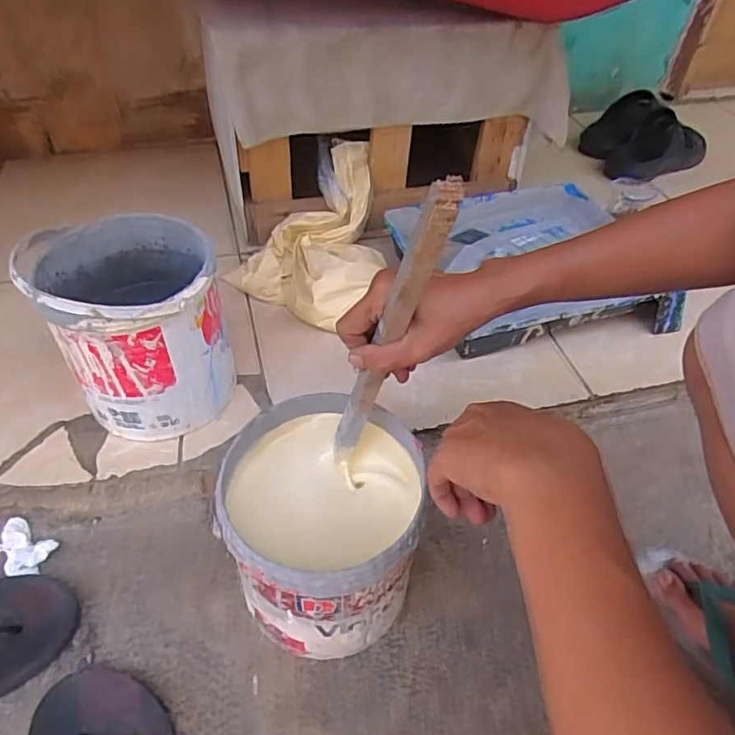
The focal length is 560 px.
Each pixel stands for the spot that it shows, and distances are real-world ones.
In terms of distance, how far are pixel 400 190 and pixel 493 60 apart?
0.220m

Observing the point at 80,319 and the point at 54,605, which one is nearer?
the point at 80,319

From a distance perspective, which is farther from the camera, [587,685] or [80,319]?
[80,319]

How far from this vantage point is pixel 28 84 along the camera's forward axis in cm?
96.3

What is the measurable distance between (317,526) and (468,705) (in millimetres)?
218

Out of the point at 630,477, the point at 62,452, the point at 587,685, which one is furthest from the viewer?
the point at 630,477

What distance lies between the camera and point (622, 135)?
1207 millimetres

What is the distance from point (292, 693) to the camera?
0.512 metres

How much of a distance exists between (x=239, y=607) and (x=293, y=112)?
1.928 feet

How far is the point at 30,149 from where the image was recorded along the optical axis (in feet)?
3.278

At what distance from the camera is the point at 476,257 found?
82.2 cm

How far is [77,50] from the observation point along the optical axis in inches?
36.46

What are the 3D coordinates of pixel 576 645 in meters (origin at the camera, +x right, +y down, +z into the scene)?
(0.075, 0.100, 0.202)

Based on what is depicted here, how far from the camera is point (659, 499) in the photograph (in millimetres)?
692

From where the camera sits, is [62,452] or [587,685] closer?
[587,685]

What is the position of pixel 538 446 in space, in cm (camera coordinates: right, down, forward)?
(7.6, 3.5, 25.0)

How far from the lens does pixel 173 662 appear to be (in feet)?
1.730

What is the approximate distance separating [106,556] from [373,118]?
2.140 ft

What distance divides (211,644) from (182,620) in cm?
3.9

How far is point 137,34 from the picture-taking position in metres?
0.890

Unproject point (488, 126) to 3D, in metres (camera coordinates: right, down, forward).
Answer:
(0.186, -0.371, 0.876)

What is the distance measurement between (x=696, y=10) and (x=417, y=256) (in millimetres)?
1514

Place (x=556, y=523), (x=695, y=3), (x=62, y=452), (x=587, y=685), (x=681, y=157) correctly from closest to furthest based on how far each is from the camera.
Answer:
(x=587, y=685) < (x=556, y=523) < (x=62, y=452) < (x=681, y=157) < (x=695, y=3)
